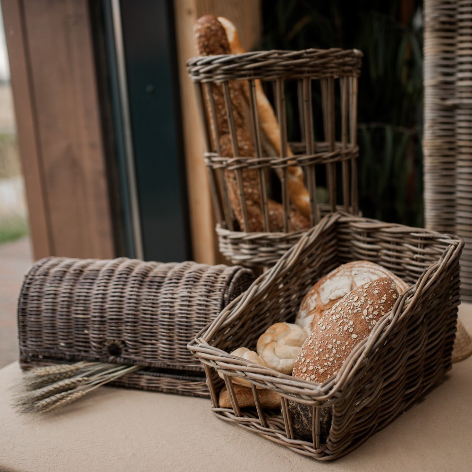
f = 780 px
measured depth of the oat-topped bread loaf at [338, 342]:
108 centimetres
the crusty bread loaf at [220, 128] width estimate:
7 centimetres
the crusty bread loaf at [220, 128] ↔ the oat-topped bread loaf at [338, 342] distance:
55 centimetres
